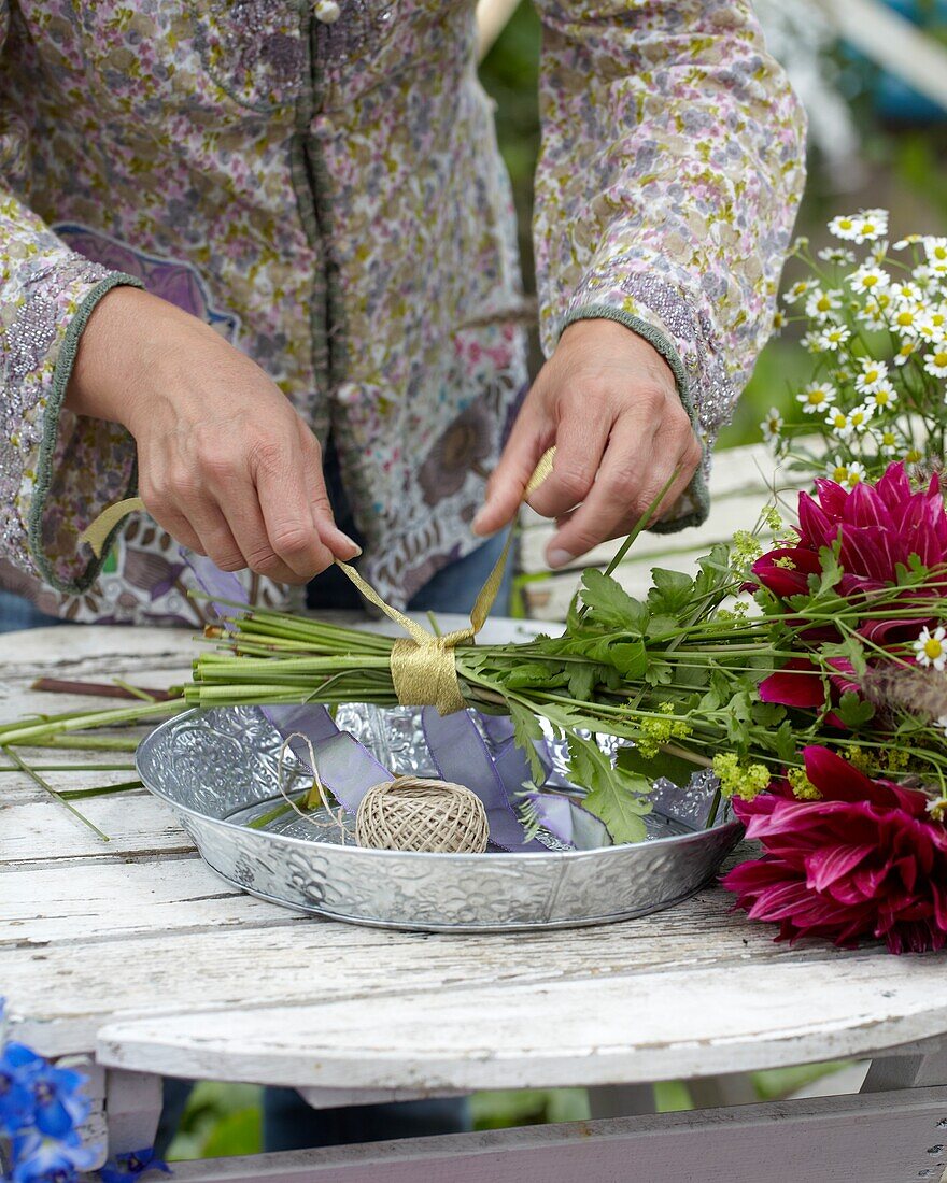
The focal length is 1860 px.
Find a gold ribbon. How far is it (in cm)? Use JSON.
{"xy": [413, 650], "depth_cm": 106.0}
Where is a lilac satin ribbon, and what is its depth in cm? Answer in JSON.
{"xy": [440, 741], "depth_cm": 106.8}
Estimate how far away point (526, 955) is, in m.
0.923
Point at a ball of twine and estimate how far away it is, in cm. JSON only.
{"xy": [422, 817], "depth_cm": 98.1}
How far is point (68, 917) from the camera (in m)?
0.963
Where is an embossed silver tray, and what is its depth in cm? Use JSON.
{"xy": [392, 880], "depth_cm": 92.5}
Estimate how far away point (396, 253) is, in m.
1.372
